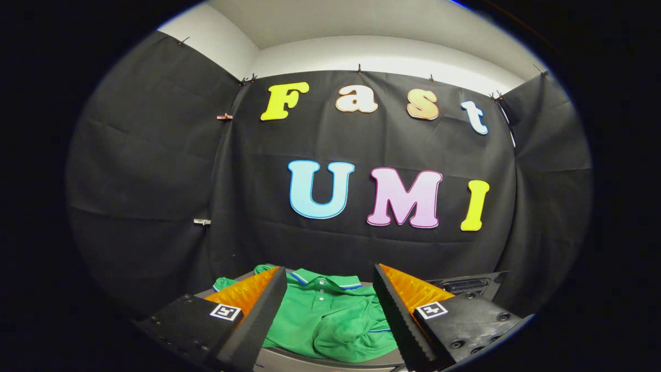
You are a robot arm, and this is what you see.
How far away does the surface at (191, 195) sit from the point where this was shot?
That's 0.804 m.
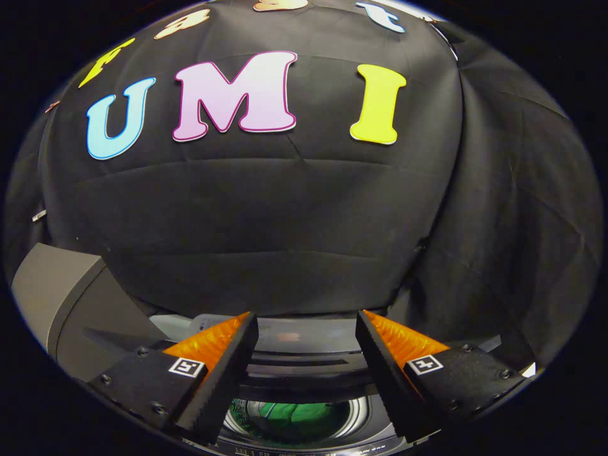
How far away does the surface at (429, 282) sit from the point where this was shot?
That's 0.718 m.
